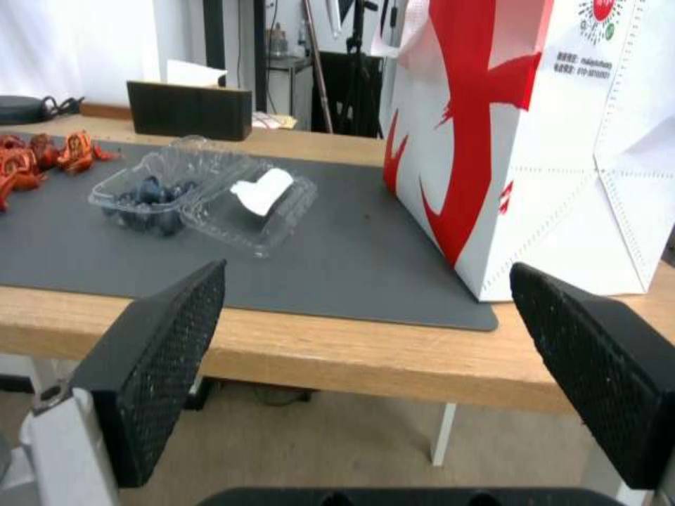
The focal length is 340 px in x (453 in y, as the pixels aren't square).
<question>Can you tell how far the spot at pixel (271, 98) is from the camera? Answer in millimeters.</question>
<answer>1851 mm from the camera.</answer>
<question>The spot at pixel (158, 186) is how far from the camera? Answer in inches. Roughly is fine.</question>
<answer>I'd estimate 15 in.</answer>
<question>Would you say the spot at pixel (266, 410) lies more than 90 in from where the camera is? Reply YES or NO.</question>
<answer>NO</answer>
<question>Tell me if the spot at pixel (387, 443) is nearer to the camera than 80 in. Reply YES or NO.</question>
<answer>YES</answer>
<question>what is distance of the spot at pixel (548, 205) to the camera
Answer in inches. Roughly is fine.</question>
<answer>12 in.</answer>
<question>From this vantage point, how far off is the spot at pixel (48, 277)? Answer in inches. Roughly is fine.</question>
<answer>12 in from the camera.</answer>
